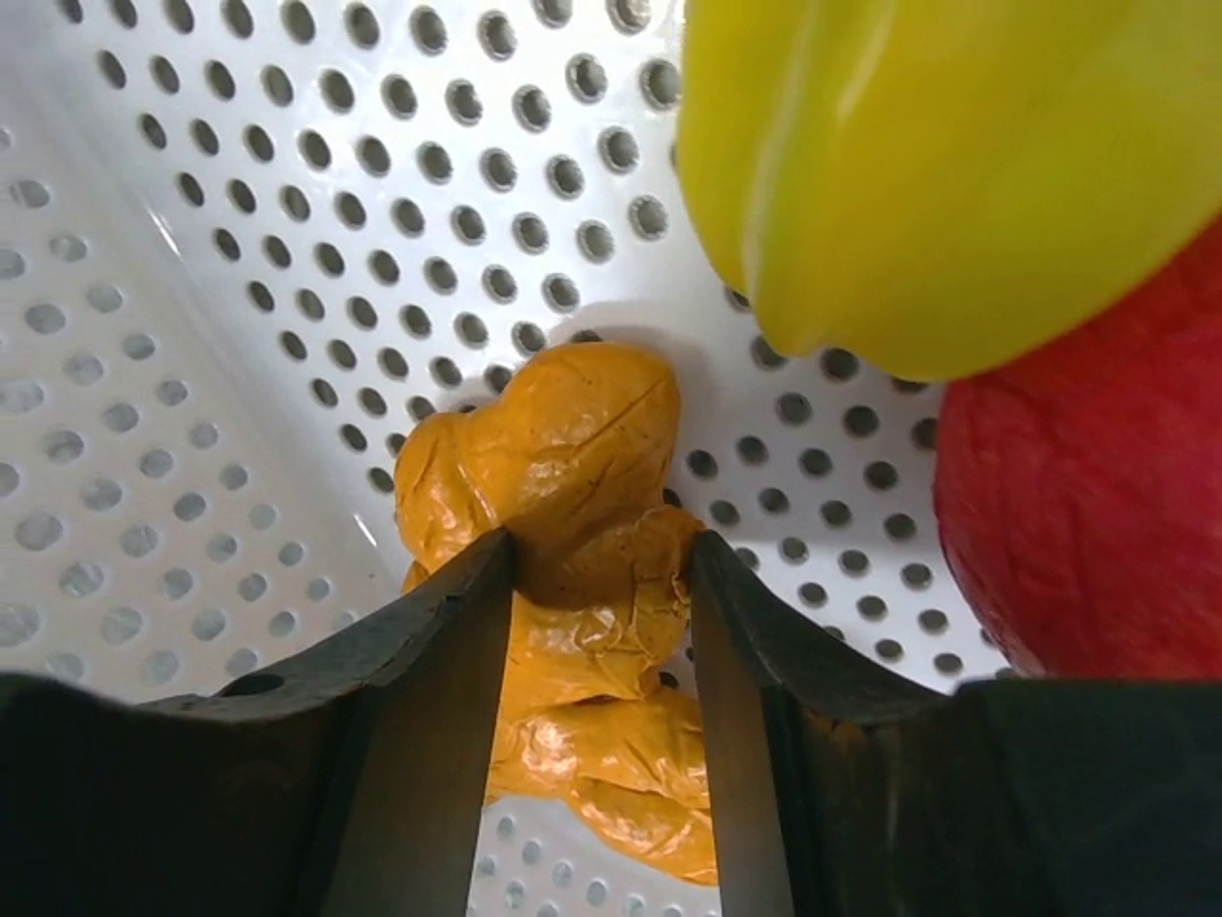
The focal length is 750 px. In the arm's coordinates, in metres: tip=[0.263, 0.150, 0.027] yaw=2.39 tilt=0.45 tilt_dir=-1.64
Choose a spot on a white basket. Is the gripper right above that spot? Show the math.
White basket: pixel (210, 402)
Spot straight below the gripper: (599, 548)
Offset right in the image ≈ -0.086 m
Offset up in the image ≈ 0.021 m
Image right, in the arm's axes = (cos(yaw), sin(yaw)) = (cos(2.39), sin(2.39)) = (-0.731, 0.683)
Image up, in the arm's axes = (-sin(yaw), cos(yaw)) = (-0.683, -0.731)
Move = offset right · image right + offset up · image up = -0.086 · (-0.731, 0.683) + 0.021 · (-0.683, -0.731) = (0.049, -0.074) m
New position = tip + move = (0.263, 0.150) + (0.049, -0.074) = (0.312, 0.076) m
Distance to move = √(0.049² + (-0.074)²) = 0.089 m
Lined up (within 0.02 m)? 0.089 ≥ 0.02, so no
